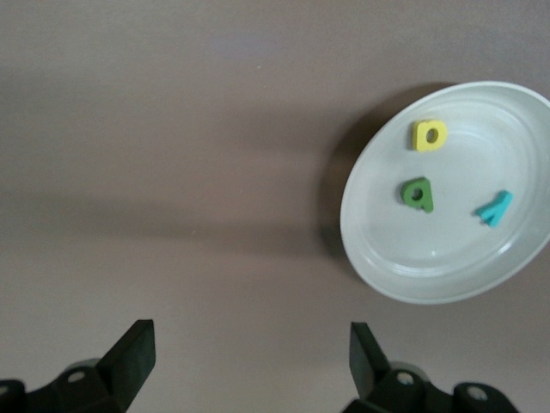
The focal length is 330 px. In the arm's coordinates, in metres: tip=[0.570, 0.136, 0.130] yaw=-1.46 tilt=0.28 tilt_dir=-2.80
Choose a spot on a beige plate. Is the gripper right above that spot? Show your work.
Beige plate: at (361, 249)
Spot straight below the gripper: (252, 216)
Gap right in the image: about 0.096 m
Gap up in the image: about -0.031 m
Image right, in the arm's axes = (cos(yaw), sin(yaw)) = (cos(-1.46), sin(-1.46)) = (0.111, -0.994)
Image up, in the arm's axes = (-sin(yaw), cos(yaw)) = (0.994, 0.111)
Move = gap right * image right + gap up * image up = 0.096 * (0.111, -0.994) + (-0.031) * (0.994, 0.111) = (-0.020, -0.099) m
New position = tip + move = (0.570, 0.136) + (-0.020, -0.099) = (0.550, 0.037) m
Distance to move = sqrt((-0.020)^2 + (-0.099)^2) = 0.101 m
Lined up (within 0.02 m)? 0.101 >= 0.02, so no
